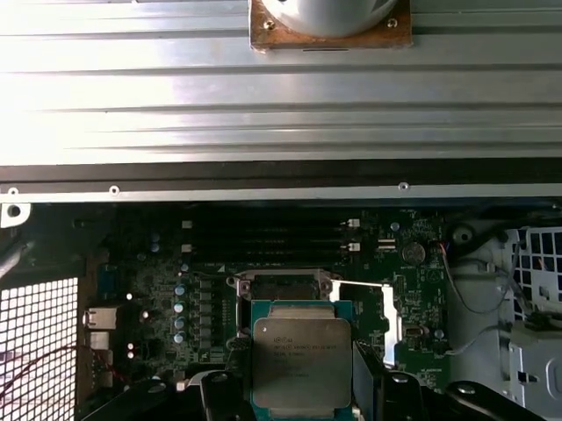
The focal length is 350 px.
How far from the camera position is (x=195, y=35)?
13.86 inches

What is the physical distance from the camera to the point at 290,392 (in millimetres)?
150

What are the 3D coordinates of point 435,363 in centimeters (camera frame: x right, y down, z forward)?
(13.5, 13.1, 30.3)

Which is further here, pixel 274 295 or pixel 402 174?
pixel 274 295

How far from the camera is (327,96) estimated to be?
1.127ft

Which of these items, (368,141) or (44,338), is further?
(368,141)

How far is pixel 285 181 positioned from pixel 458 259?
0.783ft

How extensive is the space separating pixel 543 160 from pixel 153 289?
11.70 inches

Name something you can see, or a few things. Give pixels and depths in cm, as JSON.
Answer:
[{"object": "silvery hinged metal cpu cover", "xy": [391, 326], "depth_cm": 25.5}, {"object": "flat square cpu", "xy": [300, 360], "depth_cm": 15.0}, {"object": "dark green motherboard", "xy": [159, 290], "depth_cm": 31.1}]

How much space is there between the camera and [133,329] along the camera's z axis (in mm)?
309

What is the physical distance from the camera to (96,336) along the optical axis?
11.08 inches

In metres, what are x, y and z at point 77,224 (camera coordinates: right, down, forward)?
(-0.135, 0.006, 0.229)

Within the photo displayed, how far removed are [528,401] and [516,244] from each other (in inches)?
5.02

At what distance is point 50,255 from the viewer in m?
0.214

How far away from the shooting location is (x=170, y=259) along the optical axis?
0.313 m

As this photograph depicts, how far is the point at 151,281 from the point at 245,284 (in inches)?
3.39

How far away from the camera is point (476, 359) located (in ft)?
1.038

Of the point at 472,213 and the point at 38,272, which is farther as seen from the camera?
the point at 472,213
